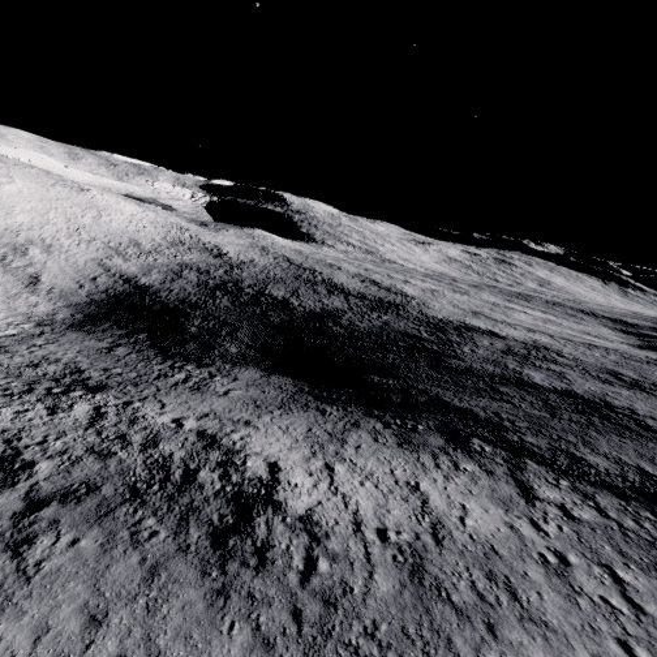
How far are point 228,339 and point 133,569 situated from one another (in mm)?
40880

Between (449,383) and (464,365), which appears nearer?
(449,383)

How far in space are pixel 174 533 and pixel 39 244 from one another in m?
74.8

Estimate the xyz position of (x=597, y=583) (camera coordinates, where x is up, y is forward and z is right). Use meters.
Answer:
(-8.61, 14.20, 9.07)

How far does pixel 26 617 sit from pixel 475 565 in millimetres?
12856

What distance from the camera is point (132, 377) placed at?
34.6 m

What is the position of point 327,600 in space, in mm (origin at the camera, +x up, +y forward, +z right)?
(-7535, 11587, -23)

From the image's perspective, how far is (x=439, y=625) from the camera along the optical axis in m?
11.3

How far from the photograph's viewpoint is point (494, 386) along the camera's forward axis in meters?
39.7

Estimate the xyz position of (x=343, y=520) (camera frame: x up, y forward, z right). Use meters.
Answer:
(-7.29, 15.83, 0.56)

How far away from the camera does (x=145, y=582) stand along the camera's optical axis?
11.2 meters

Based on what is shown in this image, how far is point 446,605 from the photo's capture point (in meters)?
12.1

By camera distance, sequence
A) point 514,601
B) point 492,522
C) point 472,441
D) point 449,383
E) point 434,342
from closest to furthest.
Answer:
point 514,601, point 492,522, point 472,441, point 449,383, point 434,342

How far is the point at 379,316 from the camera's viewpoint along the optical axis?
70.7 meters

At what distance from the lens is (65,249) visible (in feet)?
237

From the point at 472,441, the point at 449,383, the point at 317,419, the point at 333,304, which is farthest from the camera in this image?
the point at 333,304

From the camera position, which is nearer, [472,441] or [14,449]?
[14,449]

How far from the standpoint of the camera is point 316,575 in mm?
12544

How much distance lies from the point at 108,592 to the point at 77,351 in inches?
1424

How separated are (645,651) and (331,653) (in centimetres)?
888

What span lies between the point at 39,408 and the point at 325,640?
2155 centimetres

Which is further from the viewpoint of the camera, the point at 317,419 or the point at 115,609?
the point at 317,419

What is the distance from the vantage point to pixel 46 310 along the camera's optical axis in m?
54.6
